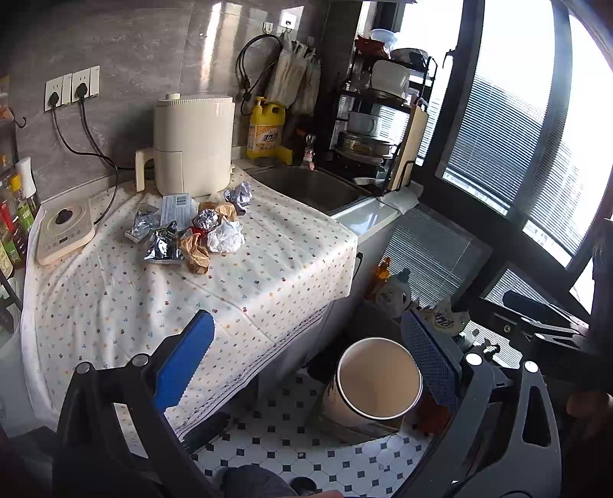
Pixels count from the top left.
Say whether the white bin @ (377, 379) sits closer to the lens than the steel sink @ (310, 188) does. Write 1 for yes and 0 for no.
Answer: 1
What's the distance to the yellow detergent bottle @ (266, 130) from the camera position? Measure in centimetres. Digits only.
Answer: 78.2
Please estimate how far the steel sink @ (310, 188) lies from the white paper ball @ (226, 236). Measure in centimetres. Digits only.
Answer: 55.2
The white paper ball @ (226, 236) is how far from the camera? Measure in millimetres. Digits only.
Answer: 407
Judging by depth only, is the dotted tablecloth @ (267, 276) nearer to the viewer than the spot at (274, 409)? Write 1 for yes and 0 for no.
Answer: 1
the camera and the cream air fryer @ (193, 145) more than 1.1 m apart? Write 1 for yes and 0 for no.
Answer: 0
